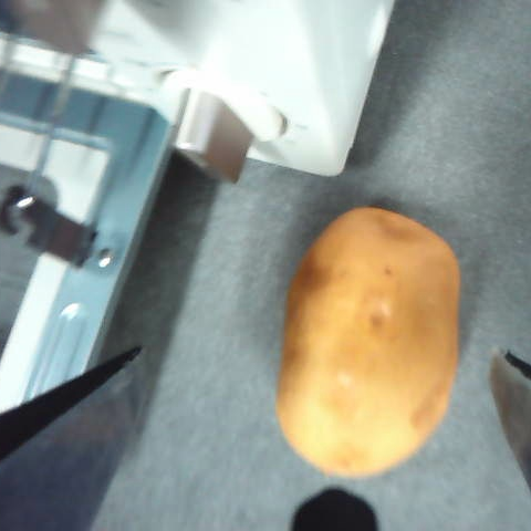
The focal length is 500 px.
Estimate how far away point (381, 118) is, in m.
0.23
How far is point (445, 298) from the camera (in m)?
0.17
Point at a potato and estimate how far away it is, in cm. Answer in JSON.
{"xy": [371, 335], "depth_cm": 16.2}
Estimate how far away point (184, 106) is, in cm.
12.5
